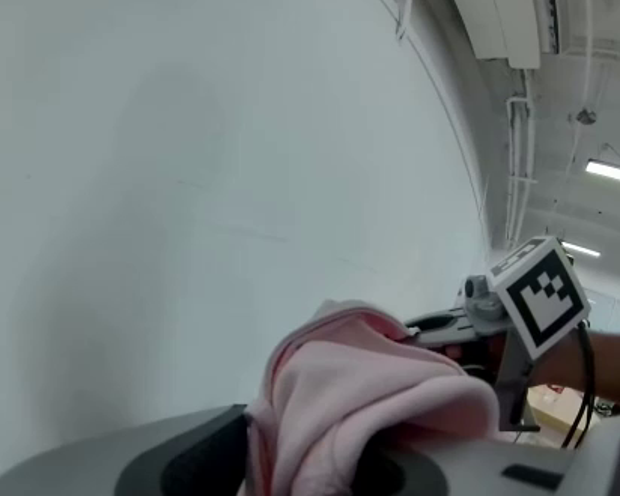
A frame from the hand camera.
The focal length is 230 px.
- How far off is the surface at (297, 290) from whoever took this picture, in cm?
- 63.7 centimeters.
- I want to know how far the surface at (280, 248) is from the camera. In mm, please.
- 579 millimeters.
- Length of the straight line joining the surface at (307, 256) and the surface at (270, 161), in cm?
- 27.3 centimeters.
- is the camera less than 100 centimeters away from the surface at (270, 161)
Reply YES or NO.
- YES.
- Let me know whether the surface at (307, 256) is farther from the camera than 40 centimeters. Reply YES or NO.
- YES.
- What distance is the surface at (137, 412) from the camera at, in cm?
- 33.3 centimeters.
